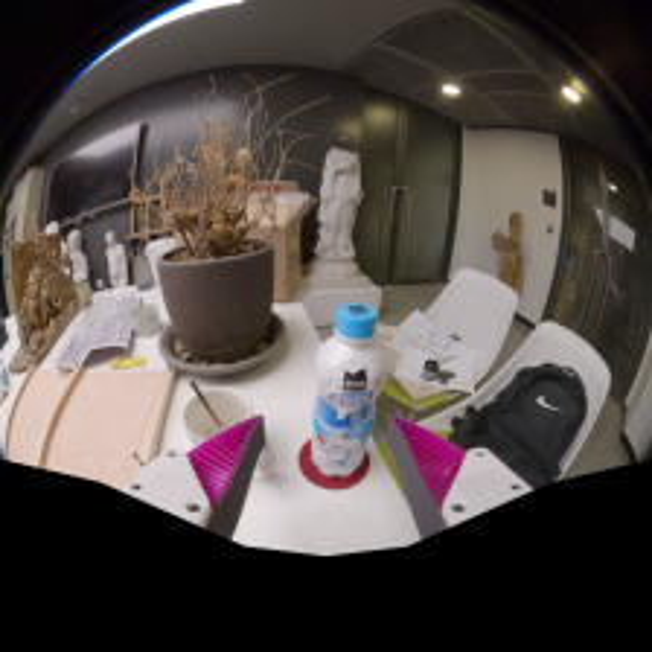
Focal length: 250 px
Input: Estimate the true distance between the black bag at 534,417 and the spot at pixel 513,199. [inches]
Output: 127.7 inches
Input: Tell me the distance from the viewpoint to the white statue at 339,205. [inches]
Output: 76.3 inches
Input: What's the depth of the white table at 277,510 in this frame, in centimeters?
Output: 22.2 centimeters
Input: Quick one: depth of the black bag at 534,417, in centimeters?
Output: 45.0 centimeters
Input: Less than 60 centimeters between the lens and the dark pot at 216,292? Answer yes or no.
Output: Yes
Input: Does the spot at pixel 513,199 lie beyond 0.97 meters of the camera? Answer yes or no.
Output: Yes
